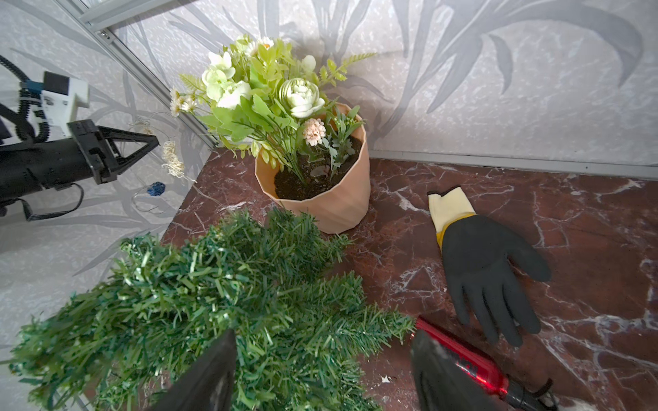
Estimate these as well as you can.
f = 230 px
> Is the glove at (478, 243) to the gripper's left or to its right?
right
> If the gripper moves 50cm in the direction it points, is it still short of the peach pot at (339, 207), or not? Answer yes or no.
no
> What is the projected distance from the fingertips to the glove at (478, 243) along the approach direction?
25.0cm
> lateral offset of the peach pot at (339, 207) from the gripper fingers?
2.7cm to the right
